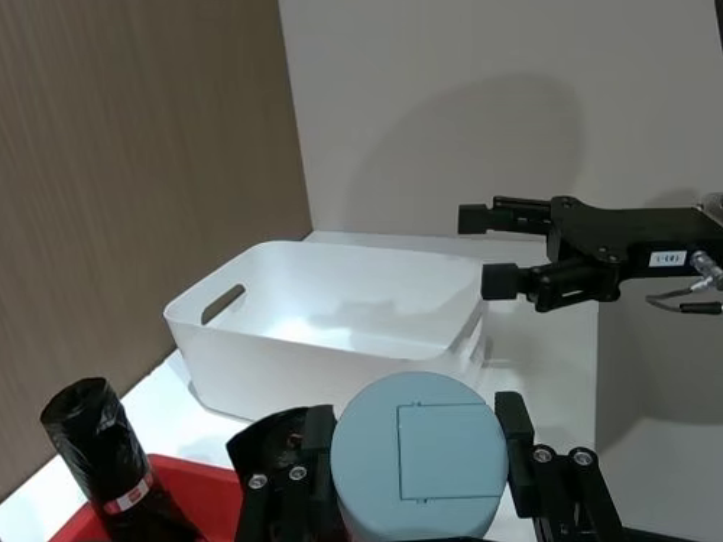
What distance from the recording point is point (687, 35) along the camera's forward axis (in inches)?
27.16

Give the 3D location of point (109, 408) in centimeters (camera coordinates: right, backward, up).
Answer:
(-15.8, -37.0, -8.6)

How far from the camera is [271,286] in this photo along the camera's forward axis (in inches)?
28.37

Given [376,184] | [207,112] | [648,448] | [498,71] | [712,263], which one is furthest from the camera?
[648,448]

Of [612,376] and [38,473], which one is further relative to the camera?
[612,376]

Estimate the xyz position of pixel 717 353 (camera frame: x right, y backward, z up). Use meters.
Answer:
(0.574, -0.890, -0.133)

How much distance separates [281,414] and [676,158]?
2.273 ft

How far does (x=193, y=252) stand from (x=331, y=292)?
7.51 inches

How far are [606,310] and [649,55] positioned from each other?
1.340 feet

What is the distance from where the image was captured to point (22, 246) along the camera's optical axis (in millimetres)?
526

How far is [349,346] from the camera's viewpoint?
700mm

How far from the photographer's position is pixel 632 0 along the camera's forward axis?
27.35 inches

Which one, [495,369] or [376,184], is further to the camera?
[376,184]

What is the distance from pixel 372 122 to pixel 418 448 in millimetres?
796

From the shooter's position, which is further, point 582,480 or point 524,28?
point 524,28

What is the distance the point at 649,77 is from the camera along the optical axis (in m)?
0.73

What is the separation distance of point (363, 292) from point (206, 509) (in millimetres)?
311

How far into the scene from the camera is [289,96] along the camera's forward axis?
93.4 cm

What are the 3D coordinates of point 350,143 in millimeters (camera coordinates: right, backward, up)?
(-17, -936, 211)

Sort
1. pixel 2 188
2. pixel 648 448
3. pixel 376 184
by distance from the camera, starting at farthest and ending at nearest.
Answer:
pixel 648 448
pixel 376 184
pixel 2 188

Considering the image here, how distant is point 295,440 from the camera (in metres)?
0.31

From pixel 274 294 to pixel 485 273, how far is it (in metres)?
0.47

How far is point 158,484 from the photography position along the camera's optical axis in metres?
0.41
